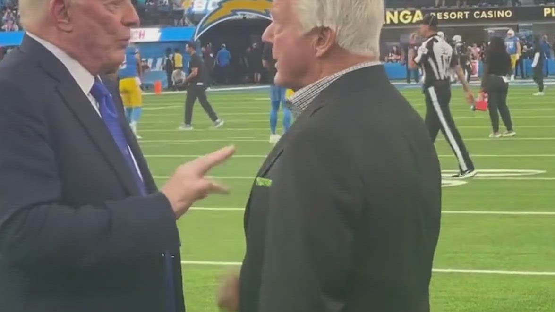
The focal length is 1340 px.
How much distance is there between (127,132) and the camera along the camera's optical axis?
3.83m

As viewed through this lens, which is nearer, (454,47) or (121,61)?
(121,61)

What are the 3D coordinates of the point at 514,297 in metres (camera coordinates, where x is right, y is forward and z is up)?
(1.63, 9.16, -0.97)

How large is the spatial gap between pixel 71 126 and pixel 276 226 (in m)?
0.63

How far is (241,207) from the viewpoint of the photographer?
14874mm

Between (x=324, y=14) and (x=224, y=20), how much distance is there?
4712 cm

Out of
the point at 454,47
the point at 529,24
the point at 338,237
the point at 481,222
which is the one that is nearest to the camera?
the point at 338,237

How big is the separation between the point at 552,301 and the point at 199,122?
73.7ft

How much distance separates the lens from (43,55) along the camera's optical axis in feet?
11.5

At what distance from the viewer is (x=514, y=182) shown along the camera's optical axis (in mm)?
16606

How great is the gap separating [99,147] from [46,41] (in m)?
0.32

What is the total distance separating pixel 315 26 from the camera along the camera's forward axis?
3.32m

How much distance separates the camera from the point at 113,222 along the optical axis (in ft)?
10.9

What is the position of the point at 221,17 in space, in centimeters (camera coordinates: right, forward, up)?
(-207, 4986, 515)

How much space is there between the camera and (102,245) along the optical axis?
3287 millimetres

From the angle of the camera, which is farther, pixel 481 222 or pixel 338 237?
pixel 481 222

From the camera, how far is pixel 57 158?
3.37 metres

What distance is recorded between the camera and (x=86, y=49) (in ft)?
11.7

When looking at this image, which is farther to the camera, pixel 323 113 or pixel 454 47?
pixel 454 47

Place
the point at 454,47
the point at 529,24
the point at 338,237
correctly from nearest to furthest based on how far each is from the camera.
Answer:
the point at 338,237, the point at 454,47, the point at 529,24

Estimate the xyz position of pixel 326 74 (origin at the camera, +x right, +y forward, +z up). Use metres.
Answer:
(0.12, 3.36, 0.20)

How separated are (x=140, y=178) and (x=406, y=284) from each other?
847 mm

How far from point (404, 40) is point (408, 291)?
50412 millimetres
